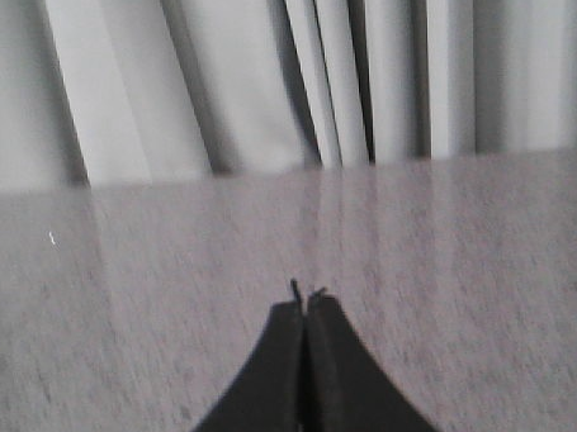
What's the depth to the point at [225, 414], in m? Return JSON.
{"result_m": 0.078}
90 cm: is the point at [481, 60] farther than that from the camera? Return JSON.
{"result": false}
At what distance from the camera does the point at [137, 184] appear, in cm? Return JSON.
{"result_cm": 64.0}
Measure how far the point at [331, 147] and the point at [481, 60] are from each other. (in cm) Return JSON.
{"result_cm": 17.5}
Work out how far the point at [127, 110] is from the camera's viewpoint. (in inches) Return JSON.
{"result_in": 24.6}
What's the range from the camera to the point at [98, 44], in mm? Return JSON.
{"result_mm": 604}
